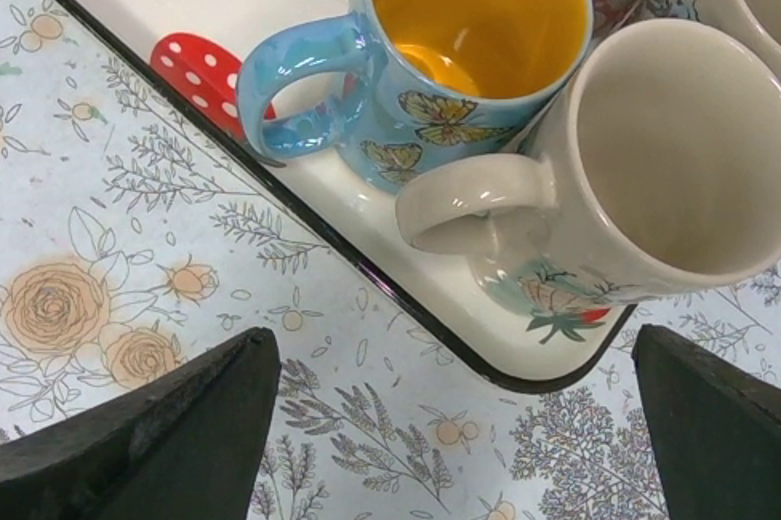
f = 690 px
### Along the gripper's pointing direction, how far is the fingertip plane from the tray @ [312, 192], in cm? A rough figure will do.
15 cm

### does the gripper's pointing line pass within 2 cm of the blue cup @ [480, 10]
No

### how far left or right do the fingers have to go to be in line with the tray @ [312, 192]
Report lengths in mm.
68 mm left

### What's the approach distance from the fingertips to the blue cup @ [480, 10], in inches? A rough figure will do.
8 in

